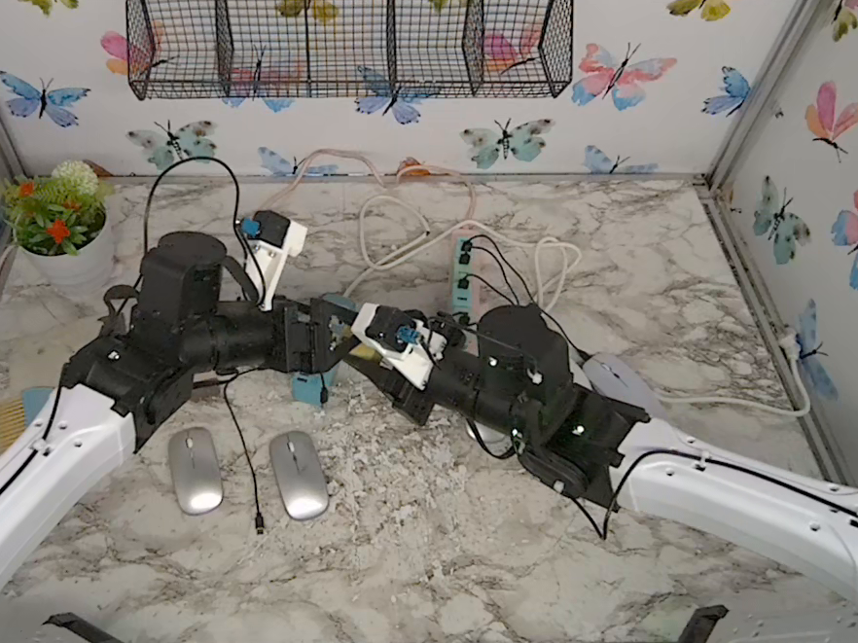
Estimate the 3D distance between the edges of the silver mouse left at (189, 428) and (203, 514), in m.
0.107
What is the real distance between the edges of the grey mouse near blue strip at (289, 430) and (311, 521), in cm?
11.0
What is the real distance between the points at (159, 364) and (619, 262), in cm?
80.1
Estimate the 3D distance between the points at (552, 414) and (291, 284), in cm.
55.8
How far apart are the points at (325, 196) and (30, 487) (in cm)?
80.1
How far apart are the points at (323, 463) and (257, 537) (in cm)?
11.9
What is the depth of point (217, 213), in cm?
119.4
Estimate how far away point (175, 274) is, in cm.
57.1
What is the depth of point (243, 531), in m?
0.870
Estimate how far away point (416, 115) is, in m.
1.185
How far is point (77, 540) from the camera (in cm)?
86.6
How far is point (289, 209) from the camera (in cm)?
120.4
